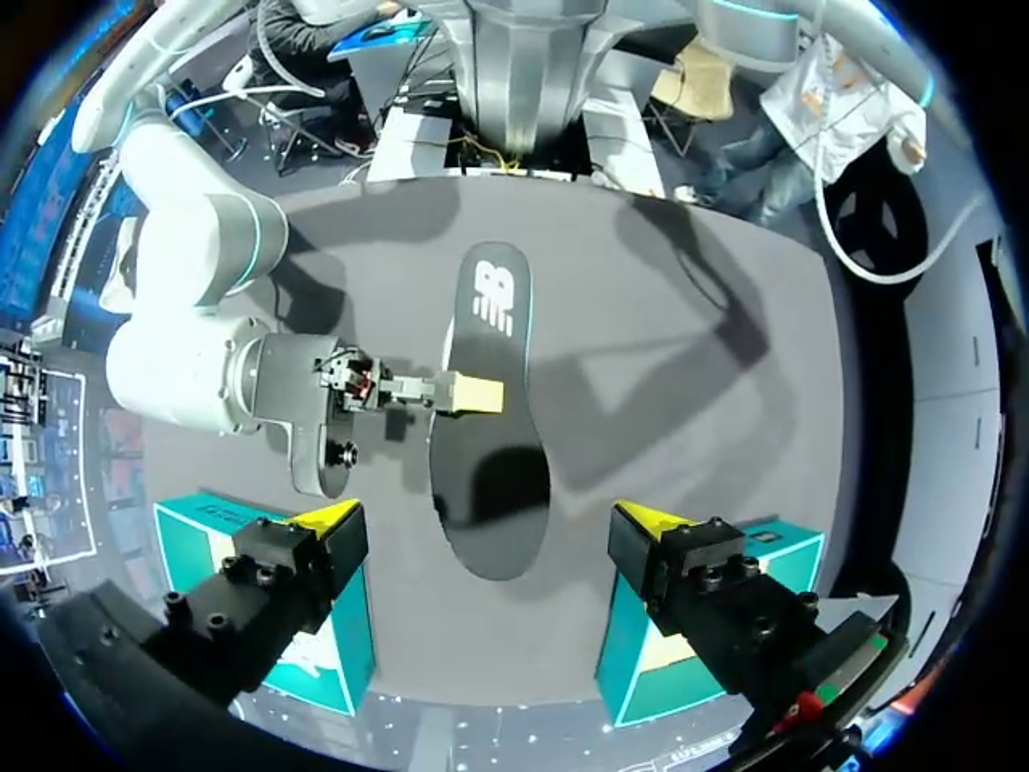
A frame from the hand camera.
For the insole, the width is 6.8 cm.
